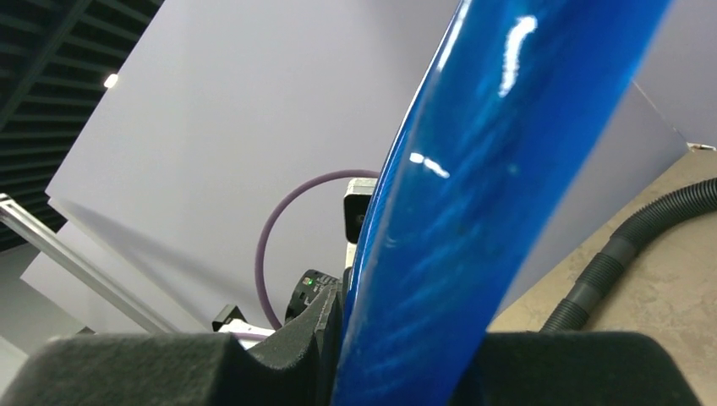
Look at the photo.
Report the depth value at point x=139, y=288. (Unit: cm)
approx. 86.5 centimetres
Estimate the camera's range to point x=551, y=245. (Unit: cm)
approx. 74.7 centimetres
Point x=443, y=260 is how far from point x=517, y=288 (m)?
approx. 0.789 metres
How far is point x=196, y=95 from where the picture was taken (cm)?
approx. 73.6 centimetres
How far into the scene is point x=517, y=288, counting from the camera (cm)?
approx. 77.0 centimetres
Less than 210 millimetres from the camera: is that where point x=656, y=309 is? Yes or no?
no
